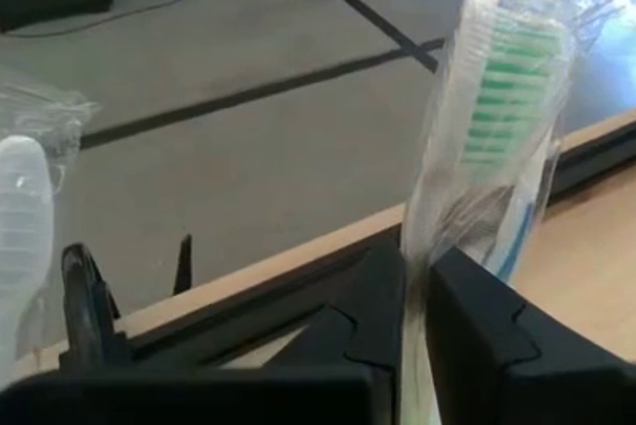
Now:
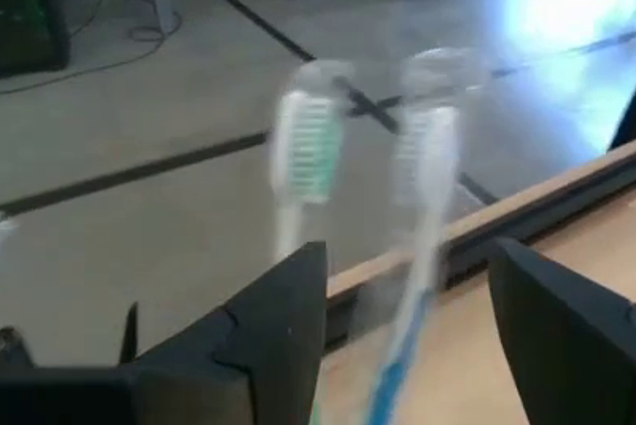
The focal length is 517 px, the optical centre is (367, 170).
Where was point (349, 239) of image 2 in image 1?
[391, 182]
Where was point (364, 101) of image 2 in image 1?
[408, 42]
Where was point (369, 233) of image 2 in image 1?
[411, 176]
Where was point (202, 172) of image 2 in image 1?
[245, 114]
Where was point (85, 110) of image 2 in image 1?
[130, 52]
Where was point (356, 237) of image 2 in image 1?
[399, 181]
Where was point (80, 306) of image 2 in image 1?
[133, 240]
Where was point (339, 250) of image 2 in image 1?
[381, 193]
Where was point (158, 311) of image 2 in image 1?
[206, 247]
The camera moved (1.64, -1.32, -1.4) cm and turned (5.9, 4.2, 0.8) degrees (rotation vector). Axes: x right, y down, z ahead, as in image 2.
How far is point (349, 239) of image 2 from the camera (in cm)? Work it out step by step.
Match in image 1: (391, 182)
Lens distortion: small
With the camera's turn undone = (391, 182) rotated by (-5.9, -4.2, -0.8) degrees = (354, 236)
Shift in x = 354 - 349 = 5 px, too small to triangulate
Estimated depth ≈ 163.4 cm
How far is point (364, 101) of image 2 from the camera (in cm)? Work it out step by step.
Match in image 1: (408, 42)
Lens distortion: small
With the camera's turn undone = (408, 42) rotated by (-5.9, -4.2, -0.8) degrees = (368, 97)
Shift in x = 368 - 364 = 4 px, too small to triangulate
Estimated depth ≈ 238.7 cm
